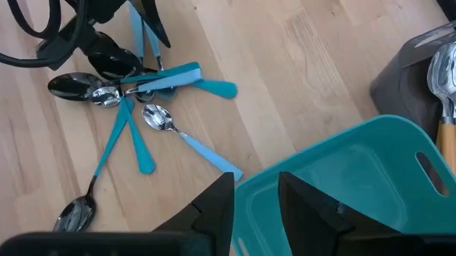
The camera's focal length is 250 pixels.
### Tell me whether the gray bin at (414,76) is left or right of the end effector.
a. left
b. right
b.

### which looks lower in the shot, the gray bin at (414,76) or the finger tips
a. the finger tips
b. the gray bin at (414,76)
a.

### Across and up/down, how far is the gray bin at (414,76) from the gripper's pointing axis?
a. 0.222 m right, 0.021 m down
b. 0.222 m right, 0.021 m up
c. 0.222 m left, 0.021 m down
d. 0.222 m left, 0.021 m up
b.

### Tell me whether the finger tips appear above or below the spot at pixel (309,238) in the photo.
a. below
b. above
b.

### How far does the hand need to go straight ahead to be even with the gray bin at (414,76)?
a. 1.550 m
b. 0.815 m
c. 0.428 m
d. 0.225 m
d.

